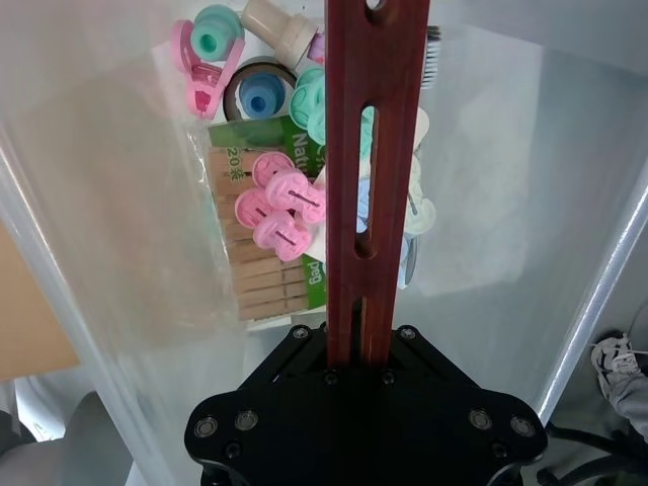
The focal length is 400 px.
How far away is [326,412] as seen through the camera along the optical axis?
0.365 feet

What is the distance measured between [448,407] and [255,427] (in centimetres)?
5.4

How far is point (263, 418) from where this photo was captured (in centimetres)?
11.0

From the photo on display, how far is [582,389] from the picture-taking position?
136.1 centimetres

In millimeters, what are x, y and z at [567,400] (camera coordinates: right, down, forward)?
(861, 551, 1379)

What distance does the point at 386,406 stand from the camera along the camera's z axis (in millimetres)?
113

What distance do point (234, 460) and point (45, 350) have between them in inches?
16.51

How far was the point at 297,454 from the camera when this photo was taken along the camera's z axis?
0.330 ft

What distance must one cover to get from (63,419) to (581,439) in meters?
1.570

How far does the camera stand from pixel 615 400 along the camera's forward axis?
50.12 inches

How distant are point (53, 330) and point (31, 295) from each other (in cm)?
4.5

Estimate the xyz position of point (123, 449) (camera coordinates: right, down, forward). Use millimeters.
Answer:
(-216, 224, 428)

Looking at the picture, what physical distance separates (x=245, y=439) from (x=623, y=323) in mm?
1513

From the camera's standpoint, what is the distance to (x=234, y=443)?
0.105m

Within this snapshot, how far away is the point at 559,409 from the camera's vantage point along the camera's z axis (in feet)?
4.570

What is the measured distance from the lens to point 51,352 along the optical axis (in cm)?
41.8

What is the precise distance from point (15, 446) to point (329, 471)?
605 millimetres

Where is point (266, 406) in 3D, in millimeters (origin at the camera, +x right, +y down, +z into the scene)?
(-16, 47, 113)
